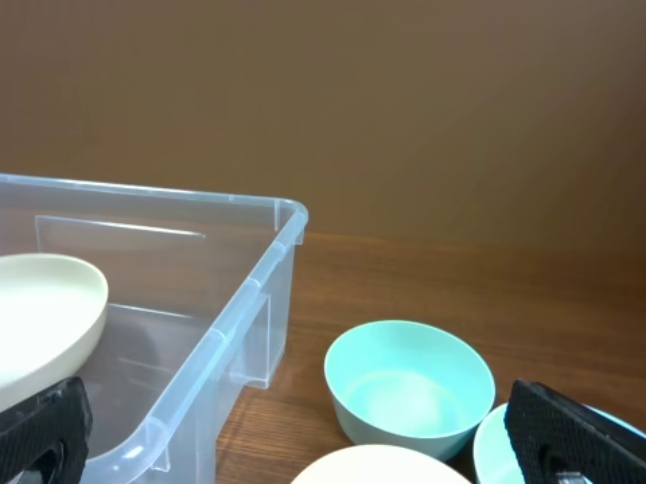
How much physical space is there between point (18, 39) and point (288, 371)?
22.78 inches

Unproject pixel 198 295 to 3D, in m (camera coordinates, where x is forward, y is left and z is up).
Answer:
(0.425, 0.122, -0.052)

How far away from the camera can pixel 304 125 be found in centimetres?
58.0

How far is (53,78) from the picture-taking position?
1.938 feet

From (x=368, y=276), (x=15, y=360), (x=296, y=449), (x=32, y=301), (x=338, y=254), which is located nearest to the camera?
(x=296, y=449)

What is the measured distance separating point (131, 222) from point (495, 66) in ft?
1.470

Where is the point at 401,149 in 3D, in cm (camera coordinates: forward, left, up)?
(57.9, -10.4, 12.2)

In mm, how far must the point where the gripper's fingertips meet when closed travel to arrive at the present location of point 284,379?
286

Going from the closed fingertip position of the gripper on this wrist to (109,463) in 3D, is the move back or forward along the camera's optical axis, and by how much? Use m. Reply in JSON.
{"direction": "forward", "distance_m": 0.047}

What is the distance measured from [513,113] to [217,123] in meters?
0.383

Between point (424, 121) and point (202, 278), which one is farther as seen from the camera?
point (424, 121)

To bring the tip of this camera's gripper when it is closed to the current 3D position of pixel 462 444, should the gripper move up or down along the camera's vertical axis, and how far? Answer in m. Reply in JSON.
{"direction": "down", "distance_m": 0.095}

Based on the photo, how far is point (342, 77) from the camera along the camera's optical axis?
0.549m

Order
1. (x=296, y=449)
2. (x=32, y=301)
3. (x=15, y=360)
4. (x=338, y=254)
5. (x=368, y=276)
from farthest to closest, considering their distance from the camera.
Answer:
(x=338, y=254)
(x=368, y=276)
(x=32, y=301)
(x=15, y=360)
(x=296, y=449)

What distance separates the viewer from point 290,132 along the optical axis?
0.586 metres

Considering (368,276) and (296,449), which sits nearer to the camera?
(296,449)

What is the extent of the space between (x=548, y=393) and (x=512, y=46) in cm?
53.0

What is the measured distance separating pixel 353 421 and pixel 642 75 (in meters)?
0.521

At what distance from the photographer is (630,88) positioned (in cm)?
51.9

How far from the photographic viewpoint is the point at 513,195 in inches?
23.21

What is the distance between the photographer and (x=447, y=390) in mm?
349

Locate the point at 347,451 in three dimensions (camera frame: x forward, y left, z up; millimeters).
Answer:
(249, -14, -119)

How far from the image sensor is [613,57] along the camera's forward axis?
1.665 feet

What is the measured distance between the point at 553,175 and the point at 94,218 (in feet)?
1.795

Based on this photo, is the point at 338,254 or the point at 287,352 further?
the point at 338,254

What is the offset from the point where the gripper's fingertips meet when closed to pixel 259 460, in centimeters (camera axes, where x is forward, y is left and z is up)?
(20.2, 4.1, -11.5)

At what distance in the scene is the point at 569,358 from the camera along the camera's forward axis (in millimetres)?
405
